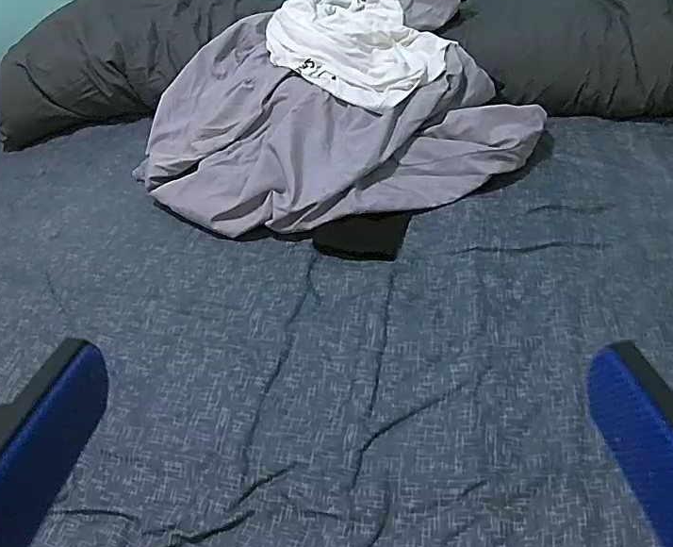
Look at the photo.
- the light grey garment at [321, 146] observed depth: 802 mm
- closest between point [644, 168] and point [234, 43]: point [644, 168]
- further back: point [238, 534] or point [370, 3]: point [370, 3]
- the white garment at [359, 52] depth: 866 mm
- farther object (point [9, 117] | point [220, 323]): point [9, 117]
